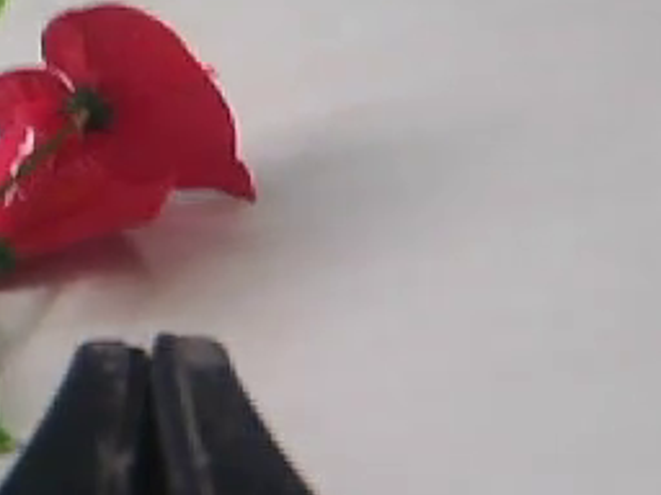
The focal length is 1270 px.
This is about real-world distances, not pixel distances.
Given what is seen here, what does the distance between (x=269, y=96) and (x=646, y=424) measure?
0.226 metres

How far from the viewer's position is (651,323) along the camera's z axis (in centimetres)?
40.7

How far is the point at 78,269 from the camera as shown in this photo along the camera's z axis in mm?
468

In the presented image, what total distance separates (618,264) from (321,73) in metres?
0.171

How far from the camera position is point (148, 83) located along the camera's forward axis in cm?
43.7

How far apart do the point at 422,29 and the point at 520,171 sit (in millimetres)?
116

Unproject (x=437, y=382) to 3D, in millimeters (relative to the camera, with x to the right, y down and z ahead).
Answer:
(31, 40, 400)

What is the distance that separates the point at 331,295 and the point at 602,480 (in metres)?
0.111

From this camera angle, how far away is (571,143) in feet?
1.585

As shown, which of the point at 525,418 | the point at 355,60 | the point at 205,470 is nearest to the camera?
the point at 205,470

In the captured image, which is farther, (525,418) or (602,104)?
(602,104)

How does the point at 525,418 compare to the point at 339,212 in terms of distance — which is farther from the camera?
the point at 339,212

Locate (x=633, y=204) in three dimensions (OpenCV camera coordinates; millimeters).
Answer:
(101, -15, 451)

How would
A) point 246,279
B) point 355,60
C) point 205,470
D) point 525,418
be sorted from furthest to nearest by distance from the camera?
point 355,60 → point 246,279 → point 525,418 → point 205,470

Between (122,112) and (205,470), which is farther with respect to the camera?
(122,112)

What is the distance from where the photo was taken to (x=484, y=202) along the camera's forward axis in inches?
18.28

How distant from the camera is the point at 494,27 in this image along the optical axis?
556 mm

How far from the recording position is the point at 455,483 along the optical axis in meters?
0.370

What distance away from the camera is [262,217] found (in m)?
0.475

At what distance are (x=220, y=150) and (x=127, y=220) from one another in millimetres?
43

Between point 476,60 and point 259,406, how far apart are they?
0.202 meters

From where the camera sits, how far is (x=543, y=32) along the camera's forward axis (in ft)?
1.793

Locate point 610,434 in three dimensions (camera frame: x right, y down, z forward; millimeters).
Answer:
(76, 50, 377)
